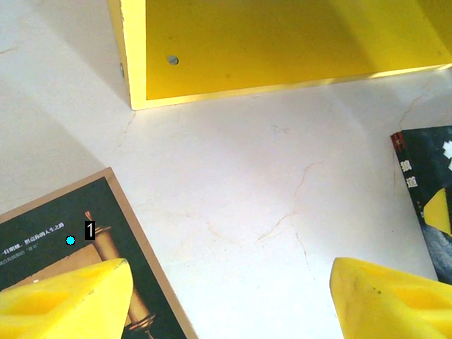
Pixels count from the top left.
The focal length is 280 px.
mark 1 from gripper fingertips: 13.8 centimetres
